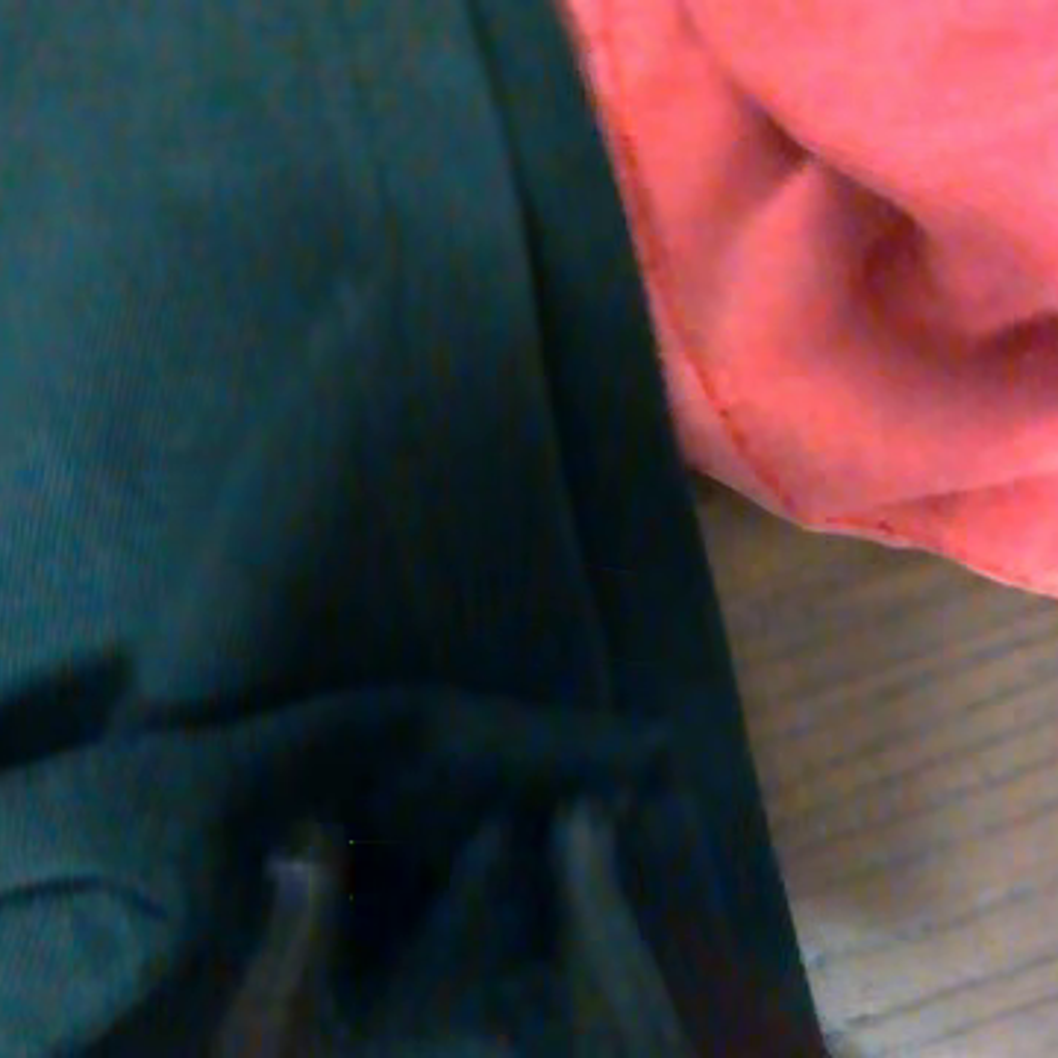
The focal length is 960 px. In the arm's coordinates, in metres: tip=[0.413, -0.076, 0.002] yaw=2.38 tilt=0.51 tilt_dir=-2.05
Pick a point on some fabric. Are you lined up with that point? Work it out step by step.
Fabric: at (1015, 216)
Spot straight below the gripper: (450, 852)
Offset right in the picture ≈ 0.051 m
Offset up in the picture ≈ 0.060 m
Picture right, in the arm's axes = (cos(yaw), sin(yaw)) = (cos(2.38), sin(2.38)) = (-0.724, 0.690)
Picture up, in the arm's axes = (-sin(yaw), cos(yaw)) = (-0.690, -0.724)
Move = offset right × picture right + offset up × picture up = 0.051 × (-0.724, 0.690) + 0.060 × (-0.690, -0.724) = (-0.078, -0.008) m
Target = tip + move = (0.413, -0.076) + (-0.078, -0.008) = (0.335, -0.084) m
Distance to move = √((-0.078)² + (-0.008)²) = 0.078 m
Lined up (within 0.02 m)? 0.078 ≥ 0.02, so no
